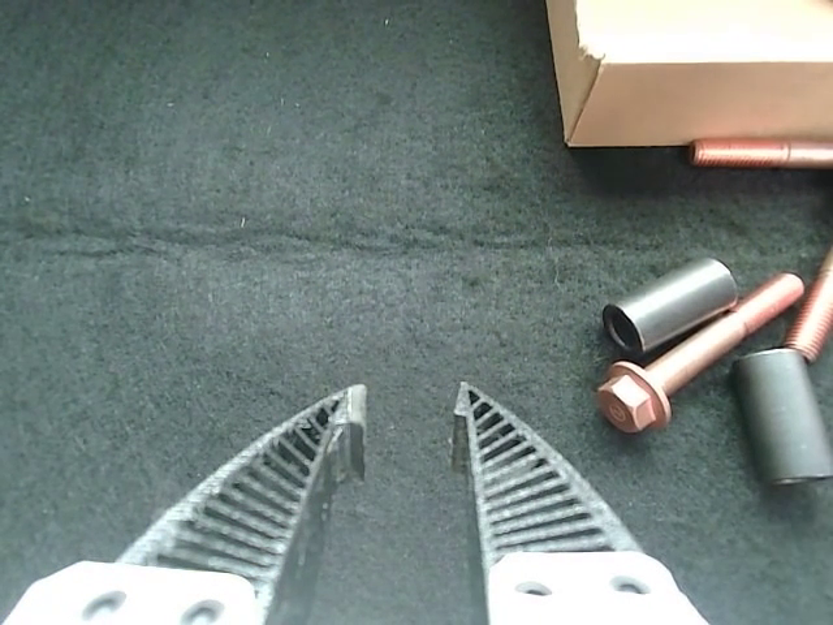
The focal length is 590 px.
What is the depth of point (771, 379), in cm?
15.2
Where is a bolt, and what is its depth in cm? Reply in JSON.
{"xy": [702, 354], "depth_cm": 15.6}
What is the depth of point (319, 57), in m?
0.206
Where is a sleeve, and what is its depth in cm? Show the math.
Position in the image: (669, 302)
Edges: (657, 280), (684, 332)
Apparent size = √((684 - 657)² + (332 - 280)²) = 59 px
Actual size ≈ 1.5 cm
Distance = focal length · actual size / apparent size = 590 · 1.5 / 59 = 15.0 cm
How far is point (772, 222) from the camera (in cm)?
18.3
